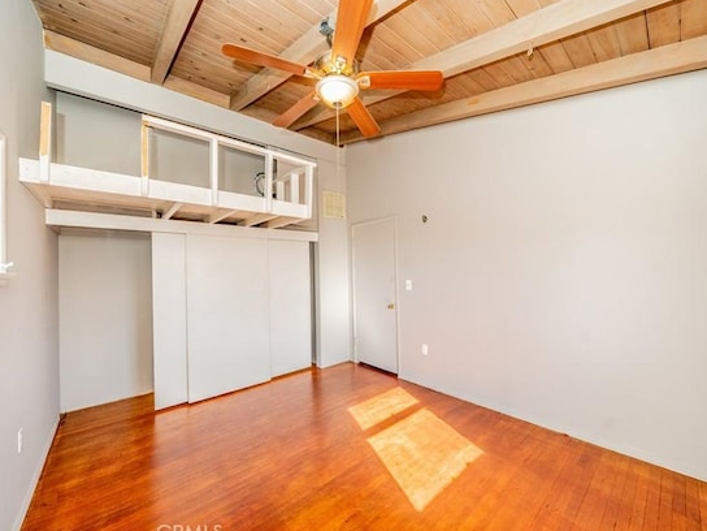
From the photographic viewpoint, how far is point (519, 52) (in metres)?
2.51

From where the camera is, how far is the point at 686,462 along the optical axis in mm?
2260

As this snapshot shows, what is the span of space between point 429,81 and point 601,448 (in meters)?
3.11

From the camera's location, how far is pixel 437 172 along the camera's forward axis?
12.3 ft

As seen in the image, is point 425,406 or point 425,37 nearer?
point 425,37

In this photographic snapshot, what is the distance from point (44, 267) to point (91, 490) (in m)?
1.70

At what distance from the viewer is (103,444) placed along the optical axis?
9.04ft

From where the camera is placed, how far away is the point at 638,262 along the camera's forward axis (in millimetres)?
2444

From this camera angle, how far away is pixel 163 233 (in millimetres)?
3411

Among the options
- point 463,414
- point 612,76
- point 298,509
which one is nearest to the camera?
point 298,509

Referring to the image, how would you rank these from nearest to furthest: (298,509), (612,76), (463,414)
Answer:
(298,509)
(612,76)
(463,414)

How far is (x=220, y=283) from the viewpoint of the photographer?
3791 millimetres

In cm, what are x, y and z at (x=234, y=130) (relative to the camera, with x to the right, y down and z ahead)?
(-132, -150, 373)

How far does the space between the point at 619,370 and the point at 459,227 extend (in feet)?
6.06

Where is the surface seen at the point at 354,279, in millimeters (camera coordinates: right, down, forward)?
(16, 200, 4829)

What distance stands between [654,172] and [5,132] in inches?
163

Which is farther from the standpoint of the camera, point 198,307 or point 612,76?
point 198,307

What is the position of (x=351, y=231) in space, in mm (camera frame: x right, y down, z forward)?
(-22, -507, 4859)

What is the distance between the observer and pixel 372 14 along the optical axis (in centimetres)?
216

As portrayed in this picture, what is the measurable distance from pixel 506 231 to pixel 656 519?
2.25 meters

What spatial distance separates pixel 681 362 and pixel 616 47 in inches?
92.8

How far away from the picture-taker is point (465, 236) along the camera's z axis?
11.4ft
